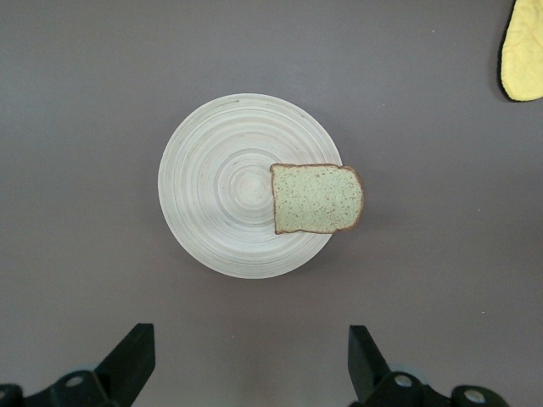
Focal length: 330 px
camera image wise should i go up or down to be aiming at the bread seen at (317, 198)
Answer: up
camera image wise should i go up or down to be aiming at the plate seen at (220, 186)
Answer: up
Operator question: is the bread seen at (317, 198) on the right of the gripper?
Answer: yes
